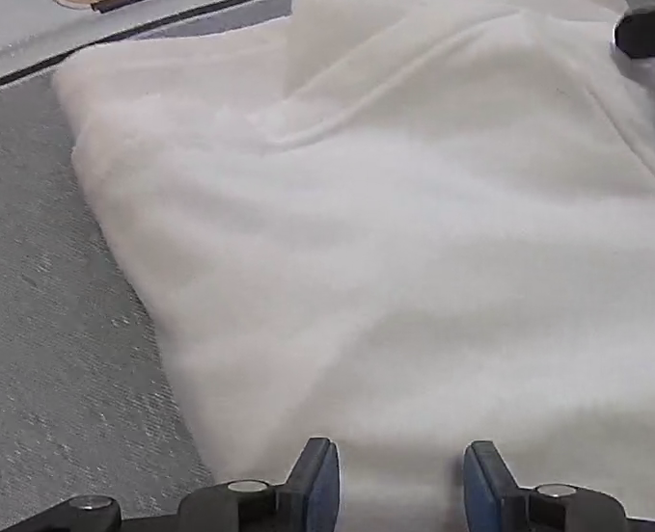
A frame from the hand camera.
> Am I right that the spot at (341,335) is closer to the camera than the spot at (277,66), or not? Answer yes or no.
yes
> How far does the camera sit from the spot at (559,251)?
about 20.4 centimetres
> Give me the range from the camera to the spot at (504,145).
about 22.3 centimetres
> Does the gap between the lens and the spot at (480,264) exceed 50 centimetres? Answer yes or no.
no
